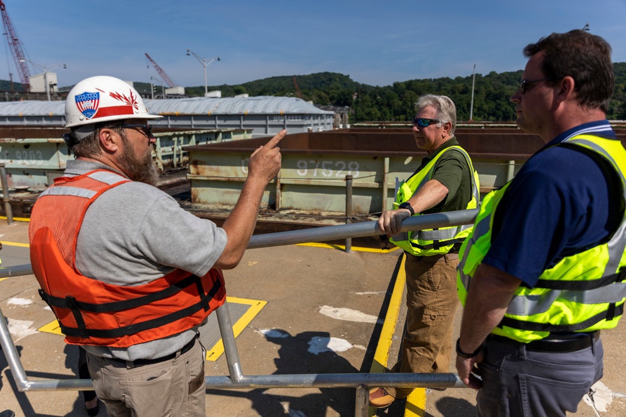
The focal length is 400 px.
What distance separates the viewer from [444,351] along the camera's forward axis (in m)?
2.90

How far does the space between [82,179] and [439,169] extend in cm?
190

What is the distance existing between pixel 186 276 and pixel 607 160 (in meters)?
1.43

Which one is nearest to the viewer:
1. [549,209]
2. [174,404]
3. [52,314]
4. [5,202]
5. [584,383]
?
[549,209]

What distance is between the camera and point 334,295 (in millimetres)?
4762

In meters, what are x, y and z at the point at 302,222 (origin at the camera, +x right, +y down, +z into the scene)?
(-0.16, 0.22, 6.44)

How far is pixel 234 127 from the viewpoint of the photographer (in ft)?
66.8

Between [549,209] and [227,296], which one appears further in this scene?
[227,296]

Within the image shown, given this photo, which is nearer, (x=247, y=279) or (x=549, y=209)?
(x=549, y=209)

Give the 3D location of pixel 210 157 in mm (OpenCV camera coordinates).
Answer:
(-1866, -925, 7363)

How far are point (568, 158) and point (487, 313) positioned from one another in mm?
519

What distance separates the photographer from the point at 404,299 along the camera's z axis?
15.0ft

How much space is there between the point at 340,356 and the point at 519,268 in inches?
106

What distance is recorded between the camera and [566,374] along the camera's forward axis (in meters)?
1.30

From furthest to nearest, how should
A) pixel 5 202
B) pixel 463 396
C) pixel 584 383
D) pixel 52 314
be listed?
pixel 5 202 > pixel 52 314 > pixel 463 396 > pixel 584 383

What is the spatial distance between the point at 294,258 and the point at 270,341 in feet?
7.27

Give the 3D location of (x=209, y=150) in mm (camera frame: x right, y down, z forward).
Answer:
(-1867, -1038, 7277)

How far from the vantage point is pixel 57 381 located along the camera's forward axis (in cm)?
230

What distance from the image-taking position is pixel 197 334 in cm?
176

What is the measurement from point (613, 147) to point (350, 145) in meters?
9.72

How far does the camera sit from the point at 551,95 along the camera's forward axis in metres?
1.25

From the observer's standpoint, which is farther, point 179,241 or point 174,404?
point 174,404

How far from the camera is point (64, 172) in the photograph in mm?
1589
